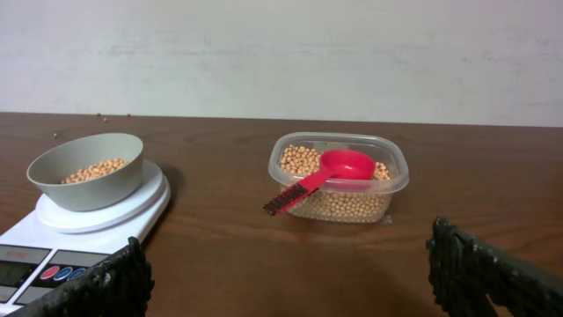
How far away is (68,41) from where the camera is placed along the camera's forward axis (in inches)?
23.33

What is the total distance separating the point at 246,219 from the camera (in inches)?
14.10

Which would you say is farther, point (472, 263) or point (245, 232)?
point (245, 232)

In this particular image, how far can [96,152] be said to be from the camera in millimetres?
381

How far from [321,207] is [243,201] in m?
0.113

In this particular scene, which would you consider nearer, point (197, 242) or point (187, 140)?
point (197, 242)

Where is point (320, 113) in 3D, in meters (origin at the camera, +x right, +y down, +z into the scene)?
(0.089, -0.094, 0.612)

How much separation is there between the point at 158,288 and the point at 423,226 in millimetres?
302

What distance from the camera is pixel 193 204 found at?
385mm

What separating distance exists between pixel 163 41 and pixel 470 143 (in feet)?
2.036

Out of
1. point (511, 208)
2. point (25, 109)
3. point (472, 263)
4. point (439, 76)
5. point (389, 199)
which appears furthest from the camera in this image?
point (25, 109)

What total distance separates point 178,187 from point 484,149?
52.1 cm

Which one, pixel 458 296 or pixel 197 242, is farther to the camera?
pixel 197 242

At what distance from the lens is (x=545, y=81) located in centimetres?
53.1

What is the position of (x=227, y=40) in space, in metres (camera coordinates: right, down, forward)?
(-0.101, -0.227, 0.558)

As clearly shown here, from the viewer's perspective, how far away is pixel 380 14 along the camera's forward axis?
19.95 inches

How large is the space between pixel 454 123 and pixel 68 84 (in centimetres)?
85.0

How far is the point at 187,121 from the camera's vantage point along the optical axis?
626 mm

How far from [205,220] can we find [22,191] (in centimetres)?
29.4

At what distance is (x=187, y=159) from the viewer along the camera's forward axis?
0.487 meters

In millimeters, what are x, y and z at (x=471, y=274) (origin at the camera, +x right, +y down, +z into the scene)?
(49, 30, 72)

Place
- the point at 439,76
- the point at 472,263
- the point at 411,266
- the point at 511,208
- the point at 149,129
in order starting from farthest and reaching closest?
the point at 149,129 → the point at 439,76 → the point at 511,208 → the point at 411,266 → the point at 472,263

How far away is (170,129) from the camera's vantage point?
1.953 feet
